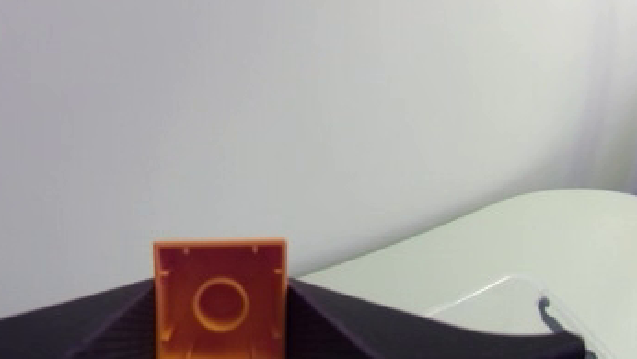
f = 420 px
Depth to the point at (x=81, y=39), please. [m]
Around 0.314m
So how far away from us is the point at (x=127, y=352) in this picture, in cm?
Around 6.7cm
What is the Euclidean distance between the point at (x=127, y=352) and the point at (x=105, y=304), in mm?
Around 10mm
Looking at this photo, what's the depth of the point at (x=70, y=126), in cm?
Around 34.1cm
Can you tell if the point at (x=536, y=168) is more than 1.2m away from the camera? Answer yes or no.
No
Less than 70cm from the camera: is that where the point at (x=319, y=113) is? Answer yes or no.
Yes
